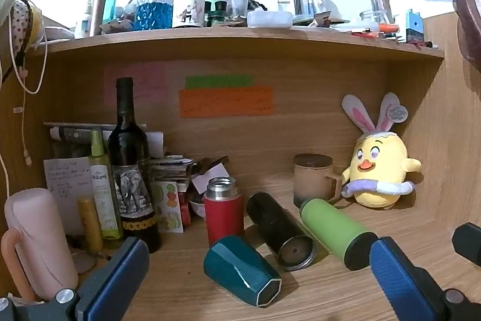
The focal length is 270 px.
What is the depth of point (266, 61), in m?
0.577
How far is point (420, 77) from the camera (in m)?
0.513
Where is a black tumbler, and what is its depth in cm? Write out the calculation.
Pixel: (282, 234)
Opposite edges: (266, 243), (294, 218)
Size in pixels = √((294 - 266)² + (243 - 218)²) = 38 px
Real size ≈ 6.0 cm
Depth = focal length · real size / size in pixels = 270 · 6.0 / 38 = 42.6 cm
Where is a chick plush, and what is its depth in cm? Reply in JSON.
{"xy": [374, 175], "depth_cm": 54.8}
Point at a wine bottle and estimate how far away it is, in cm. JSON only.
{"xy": [128, 150], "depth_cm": 37.6}
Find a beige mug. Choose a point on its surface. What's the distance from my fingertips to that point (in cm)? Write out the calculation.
Where the fingertips would meet: pixel (259, 233), depth ≈ 13.1 cm
Beige mug: pixel (314, 175), depth ≈ 56.7 cm
Forward = object depth - fingertip depth = 56.7 - 13.1 = 43.6 cm
Right of the fingertips ≈ 11.9 cm
Down from the fingertips ≈ -1.0 cm
Straight-line distance = √(forward² + right² + down²) = √(43.6² + 11.9² + (-1.0)²) = 45.2 cm
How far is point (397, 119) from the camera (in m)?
0.585
